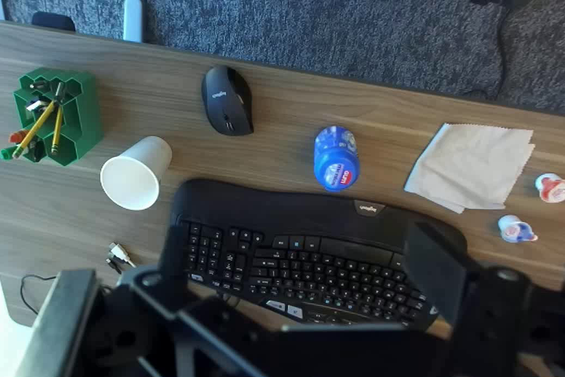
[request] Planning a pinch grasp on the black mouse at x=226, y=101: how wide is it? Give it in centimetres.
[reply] 6.9 centimeters.
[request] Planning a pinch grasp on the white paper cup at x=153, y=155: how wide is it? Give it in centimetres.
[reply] 11.2 centimeters.
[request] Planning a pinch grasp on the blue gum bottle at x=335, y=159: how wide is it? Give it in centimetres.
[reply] 5.5 centimeters.
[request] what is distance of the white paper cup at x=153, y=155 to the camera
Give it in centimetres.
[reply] 58.0 centimeters.
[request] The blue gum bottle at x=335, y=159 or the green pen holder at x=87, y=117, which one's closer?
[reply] The blue gum bottle.
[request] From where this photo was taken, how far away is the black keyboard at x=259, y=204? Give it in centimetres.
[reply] 64.1 centimeters.
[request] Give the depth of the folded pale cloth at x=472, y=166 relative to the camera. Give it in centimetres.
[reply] 55.1 centimeters.
